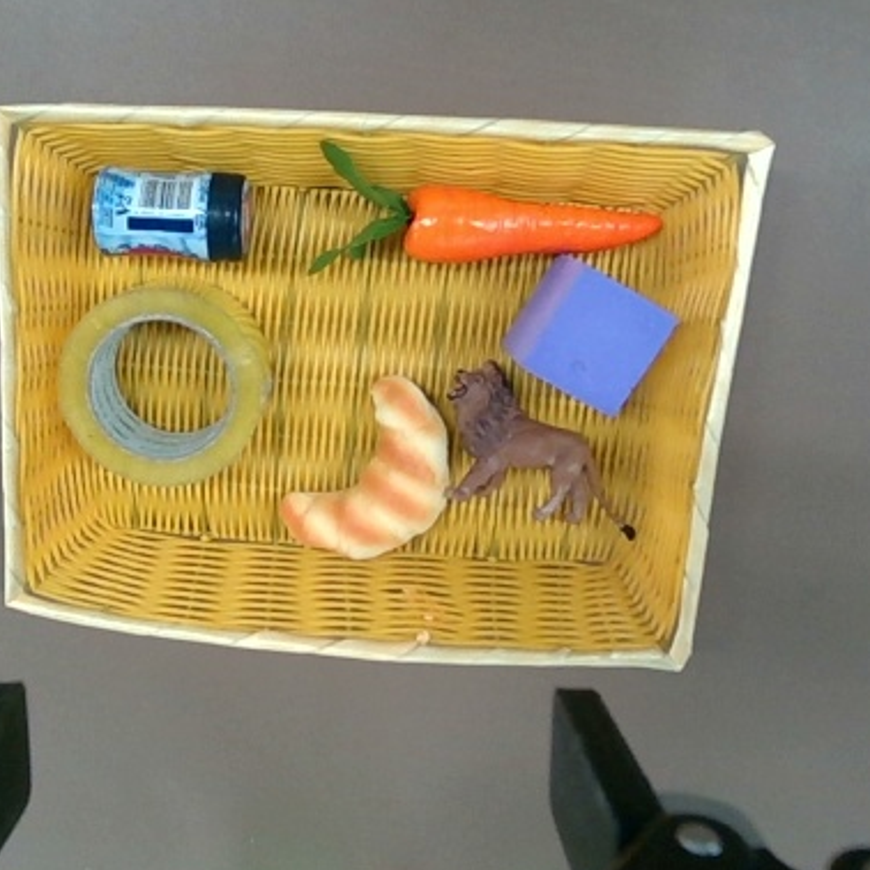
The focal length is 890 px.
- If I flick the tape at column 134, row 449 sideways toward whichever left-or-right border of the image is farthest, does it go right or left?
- right
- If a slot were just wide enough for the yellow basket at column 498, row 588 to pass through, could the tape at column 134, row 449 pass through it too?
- yes
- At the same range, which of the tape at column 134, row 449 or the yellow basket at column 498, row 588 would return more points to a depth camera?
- the yellow basket
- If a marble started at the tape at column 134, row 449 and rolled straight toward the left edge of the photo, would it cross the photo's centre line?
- no
